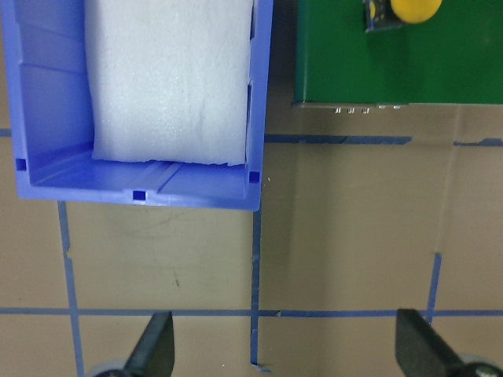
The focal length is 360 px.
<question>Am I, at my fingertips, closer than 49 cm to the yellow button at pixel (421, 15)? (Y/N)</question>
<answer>Y</answer>
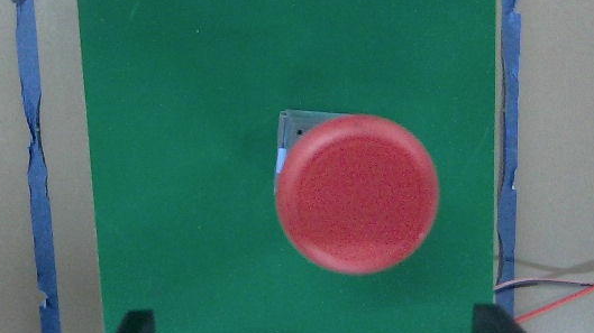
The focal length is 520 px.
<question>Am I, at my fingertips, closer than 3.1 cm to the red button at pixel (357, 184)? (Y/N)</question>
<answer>N</answer>
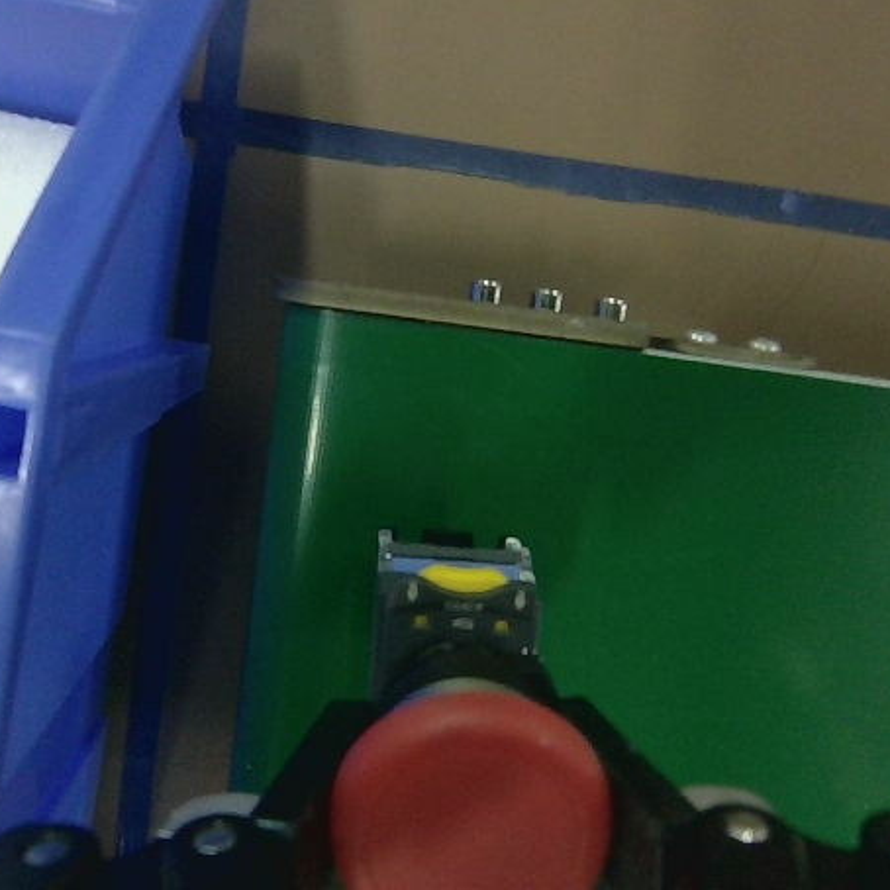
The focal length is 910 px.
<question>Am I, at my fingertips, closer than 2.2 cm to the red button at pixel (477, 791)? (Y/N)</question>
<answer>N</answer>
